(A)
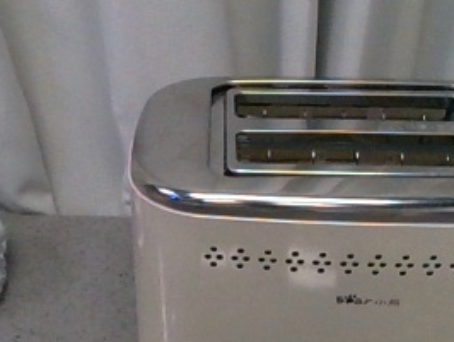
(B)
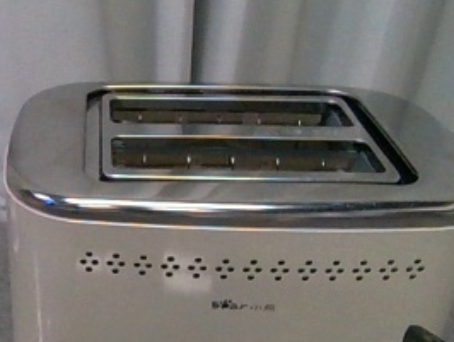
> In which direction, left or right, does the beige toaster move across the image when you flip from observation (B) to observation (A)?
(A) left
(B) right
(B) right
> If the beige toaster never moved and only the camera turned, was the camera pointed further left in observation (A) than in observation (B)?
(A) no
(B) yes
(B) yes
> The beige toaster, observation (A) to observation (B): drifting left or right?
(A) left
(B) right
(A) left
